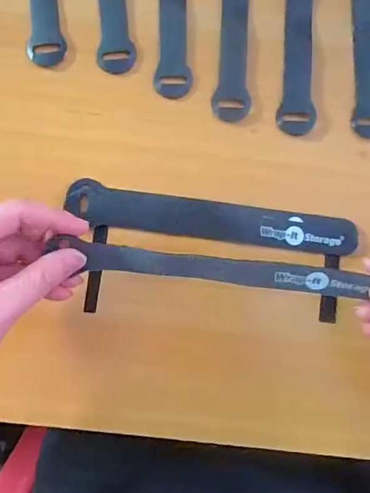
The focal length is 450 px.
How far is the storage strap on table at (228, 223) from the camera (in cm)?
30.7
